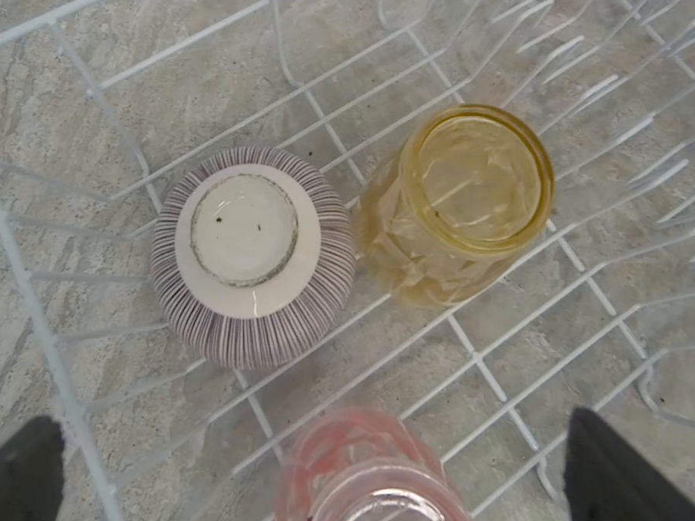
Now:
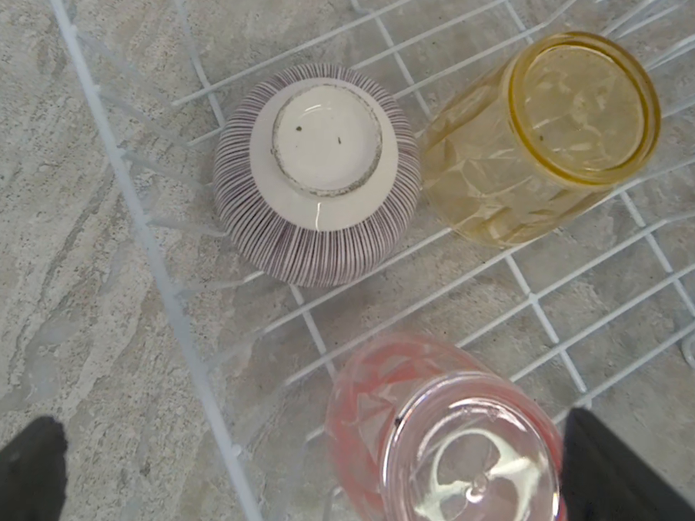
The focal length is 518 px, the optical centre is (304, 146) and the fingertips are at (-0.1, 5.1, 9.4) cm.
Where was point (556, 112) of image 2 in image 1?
[458, 183]
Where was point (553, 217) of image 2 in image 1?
[471, 283]
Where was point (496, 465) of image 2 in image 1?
out of view
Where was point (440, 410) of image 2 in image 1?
[349, 507]
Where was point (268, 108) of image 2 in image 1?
[190, 203]
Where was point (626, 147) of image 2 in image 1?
[525, 212]
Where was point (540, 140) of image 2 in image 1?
[437, 216]
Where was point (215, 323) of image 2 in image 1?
[166, 414]
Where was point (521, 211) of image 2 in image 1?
[440, 279]
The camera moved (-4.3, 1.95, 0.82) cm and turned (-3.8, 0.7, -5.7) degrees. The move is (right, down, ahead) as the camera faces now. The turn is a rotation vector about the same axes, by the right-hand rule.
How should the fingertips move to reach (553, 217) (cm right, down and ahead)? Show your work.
Match in image 1: (471, 283)
Lens distortion: small
Without the rotation = (471, 283) rotated by (3.8, -0.7, 5.7) degrees = (449, 262)
Shift in x = 449 - 553 = -104 px
Pixels from centre = 449 - 304 = 145 px
Depth = (focal length · move right - pixels from centre · move ahead) / shift = (518 · (-4.3) - 145 · 0.82) / (-104) = (-2227.4 - 118.9) / (-104) = -2346.3 / (-104) = 22.6 cm
Right of the camera ≈ 10.9 cm
Down from the camera ≈ 2.9 cm
From the fingertips = (right, down, depth) - fingertips = (10.9, 2.9, 22.6) - (-0.1, 5.1, 9.4) = (11.0, -2.2, 13.2) cm
Would the fingertips close on that exact spot? no
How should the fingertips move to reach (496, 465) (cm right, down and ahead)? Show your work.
Match in image 1: out of view, so can't triangulate
Depth by eye ≈ 17.2 cm
Right of the camera ≈ 6.4 cm
Down from the camera ≈ 9.9 cm
From the fingertips = (right, down, depth) - fingertips = (6.4, 9.9, 17.2) - (-0.1, 5.1, 9.4) = (6.5, 4.8, 7.8) cm
Would the fingertips close on that exact spot? no
